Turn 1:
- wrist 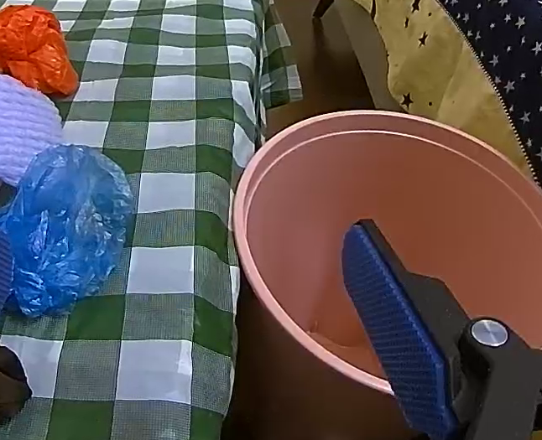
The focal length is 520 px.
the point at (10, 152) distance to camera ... 260 mm.
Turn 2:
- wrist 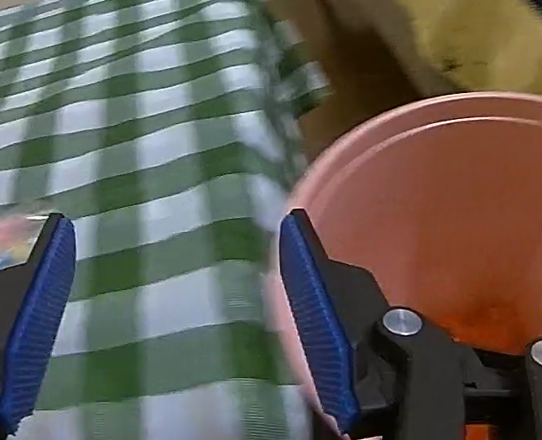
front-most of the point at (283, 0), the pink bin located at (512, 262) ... The pink bin located at (512, 262).
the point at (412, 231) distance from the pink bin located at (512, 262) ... 96 mm.
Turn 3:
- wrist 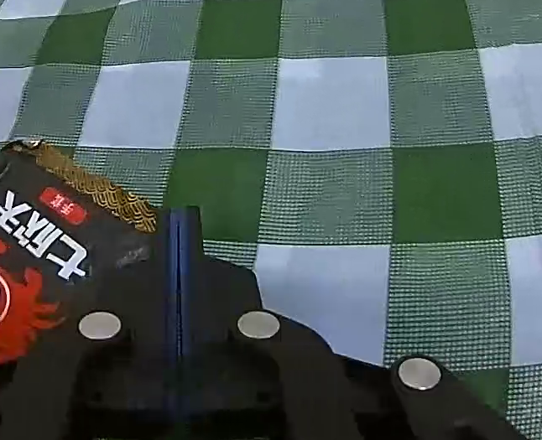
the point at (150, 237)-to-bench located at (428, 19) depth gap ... 22 mm.
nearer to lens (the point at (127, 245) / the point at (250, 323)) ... The point at (250, 323).
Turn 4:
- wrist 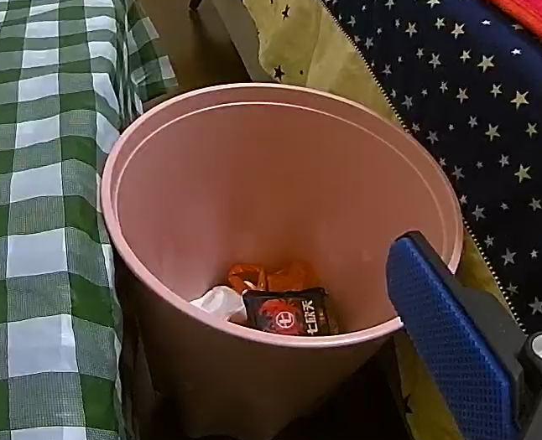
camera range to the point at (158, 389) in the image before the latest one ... 76 mm.
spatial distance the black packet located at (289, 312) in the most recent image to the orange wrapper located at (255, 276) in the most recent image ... 70 mm.
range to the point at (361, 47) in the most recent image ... 452 mm.
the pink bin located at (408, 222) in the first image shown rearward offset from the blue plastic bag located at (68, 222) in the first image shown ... 225 mm.
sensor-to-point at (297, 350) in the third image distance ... 81 mm.
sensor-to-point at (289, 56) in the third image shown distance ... 147 mm.
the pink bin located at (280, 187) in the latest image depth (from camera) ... 486 mm.
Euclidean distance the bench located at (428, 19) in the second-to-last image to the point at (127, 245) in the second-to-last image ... 107 mm.
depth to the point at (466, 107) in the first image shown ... 464 mm.
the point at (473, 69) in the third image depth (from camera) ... 132 mm.
